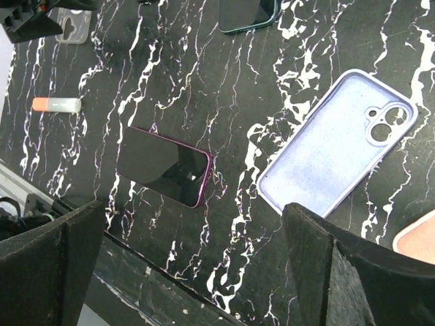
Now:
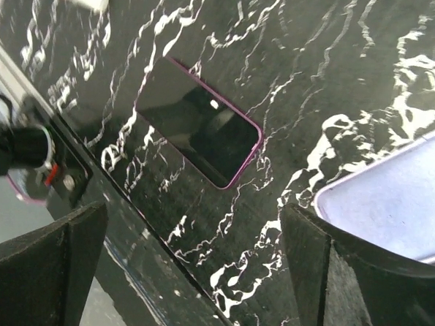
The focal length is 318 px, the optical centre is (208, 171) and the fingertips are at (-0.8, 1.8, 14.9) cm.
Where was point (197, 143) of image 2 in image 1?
[168, 180]
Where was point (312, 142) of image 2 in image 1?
[244, 149]
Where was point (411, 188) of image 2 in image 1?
[314, 155]
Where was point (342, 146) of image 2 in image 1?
[263, 144]
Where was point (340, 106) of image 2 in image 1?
[253, 119]
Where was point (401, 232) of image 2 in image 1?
[319, 187]
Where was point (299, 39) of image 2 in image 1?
[214, 86]
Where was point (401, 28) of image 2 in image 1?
[271, 59]
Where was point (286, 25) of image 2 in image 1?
[203, 80]
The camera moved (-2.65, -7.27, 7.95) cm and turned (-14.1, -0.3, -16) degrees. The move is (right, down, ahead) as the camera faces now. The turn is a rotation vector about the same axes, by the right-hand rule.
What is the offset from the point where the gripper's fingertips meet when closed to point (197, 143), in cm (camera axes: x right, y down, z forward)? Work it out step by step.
Same point in image 1: (168, 180)
Lens distortion: small
With the camera's turn undone = (168, 180) rotated by (14.1, 0.3, 16) degrees = (179, 90)
Disparity in y = 90 − 143 = -53 px
Pixels from centre = 90 − 171 = -81 px
Depth = (focal length × move down − pixels from centre × move ahead) / disparity = (318 × (-7.27) − (-81) × 7.95) / (-53) = (-2311.86 − (-643.95)) / (-53) = -1667.91 / (-53) = 31.5 cm
Right of the camera = (x − centre x) × depth / focal length = (197 − 208) × 31.5 / 318 = -1.1 cm
Down from the camera = (y − centre y) × depth / focal length = (143 − 171) × 31.5 / 318 = -2.8 cm
Offset = (right, down, depth) − fingertips = (-1.1, -2.8, 31.5) − (-0.8, 1.8, 14.9) = (-0.3, -4.6, 16.6) cm
Between the fingers? no
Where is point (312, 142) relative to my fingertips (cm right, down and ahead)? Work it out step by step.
Same point in image 1: (244, 149)
Lens distortion: small
With the camera's turn undone = (244, 149) rotated by (14.1, 0.3, 16) degrees = (263, 80)
Disparity in y = 80 − 142 = -62 px
Pixels from centre = 80 − 171 = -91 px
Depth = (focal length × move down − pixels from centre × move ahead) / disparity = (318 × (-7.27) − (-91) × 7.95) / (-62) = (-2311.86 − (-723.45)) / (-62) = -1588.41 / (-62) = 25.6 cm
Right of the camera = (x − centre x) × depth / focal length = (312 − 208) × 25.6 / 318 = 8.4 cm
Down from the camera = (y − centre y) × depth / focal length = (142 − 171) × 25.6 / 318 = -2.3 cm
Offset = (right, down, depth) − fingertips = (8.4, -2.3, 25.6) − (-0.8, 1.8, 14.9) = (9.2, -4.1, 10.7) cm
Between the fingers? no
